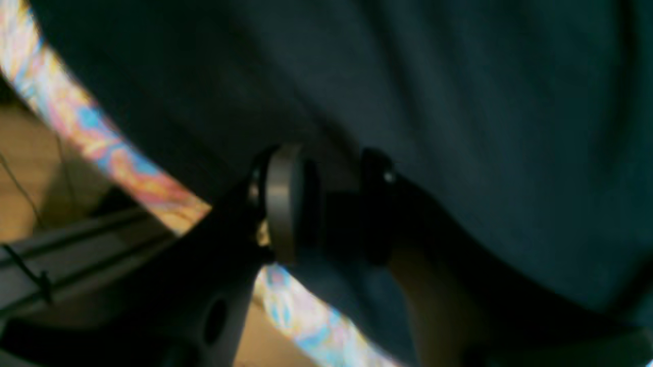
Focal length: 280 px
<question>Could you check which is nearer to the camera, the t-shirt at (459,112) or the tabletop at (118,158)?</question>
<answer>t-shirt</answer>
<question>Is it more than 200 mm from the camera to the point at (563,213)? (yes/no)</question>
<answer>no</answer>
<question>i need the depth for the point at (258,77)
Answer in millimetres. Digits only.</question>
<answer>145</answer>
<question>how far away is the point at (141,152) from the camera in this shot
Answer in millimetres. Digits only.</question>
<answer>157</answer>
